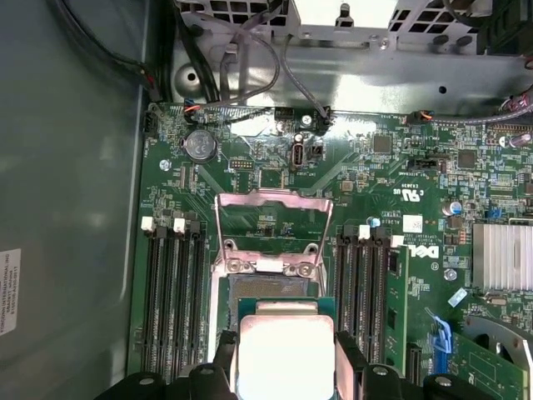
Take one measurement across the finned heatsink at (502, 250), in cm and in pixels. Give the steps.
Real size ≈ 4.0 cm
Opposite edges: (502, 225), (502, 289)
Size in pixels = 289 − 225 = 64 px
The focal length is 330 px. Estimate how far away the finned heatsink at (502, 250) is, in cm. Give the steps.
Depth = focal length × real size ÷ size in pixels = 330 × 4.0 ÷ 64 = 20.6 cm
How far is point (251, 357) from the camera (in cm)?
14.1
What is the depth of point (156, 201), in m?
0.22
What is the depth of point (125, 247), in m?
0.21
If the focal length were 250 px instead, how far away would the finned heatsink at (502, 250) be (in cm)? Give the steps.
Depth = focal length × real size ÷ size in pixels = 250 × 4.0 ÷ 64 = 15.6 cm
